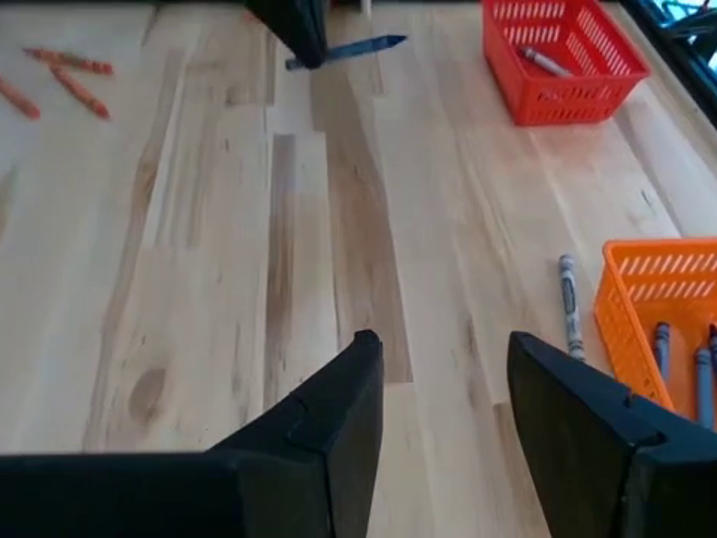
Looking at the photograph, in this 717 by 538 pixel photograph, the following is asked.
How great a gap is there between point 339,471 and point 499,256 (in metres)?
0.301

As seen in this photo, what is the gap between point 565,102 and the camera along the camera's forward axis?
1.308 feet

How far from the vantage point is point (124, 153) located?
0.407 meters

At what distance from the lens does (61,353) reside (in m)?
0.307

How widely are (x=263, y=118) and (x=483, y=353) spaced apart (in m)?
0.278

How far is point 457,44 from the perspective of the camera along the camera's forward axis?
499 millimetres

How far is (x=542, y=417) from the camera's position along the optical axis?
0.082 metres

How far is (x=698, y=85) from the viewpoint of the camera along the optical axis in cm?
44.5

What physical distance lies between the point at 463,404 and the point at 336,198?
0.182 m

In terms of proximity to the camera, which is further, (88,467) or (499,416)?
(499,416)

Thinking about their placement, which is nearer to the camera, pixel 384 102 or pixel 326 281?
pixel 326 281

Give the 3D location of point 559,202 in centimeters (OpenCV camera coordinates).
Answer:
(16.0, -5.3, 37.0)

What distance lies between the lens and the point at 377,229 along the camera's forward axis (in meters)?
0.357

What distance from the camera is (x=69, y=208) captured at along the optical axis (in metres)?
0.374

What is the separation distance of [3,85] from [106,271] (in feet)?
0.793

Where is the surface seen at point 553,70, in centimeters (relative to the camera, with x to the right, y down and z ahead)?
(19.4, -19.7, 46.2)

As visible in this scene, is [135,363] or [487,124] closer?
[135,363]

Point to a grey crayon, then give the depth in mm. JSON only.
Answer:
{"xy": [568, 299], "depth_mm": 313}
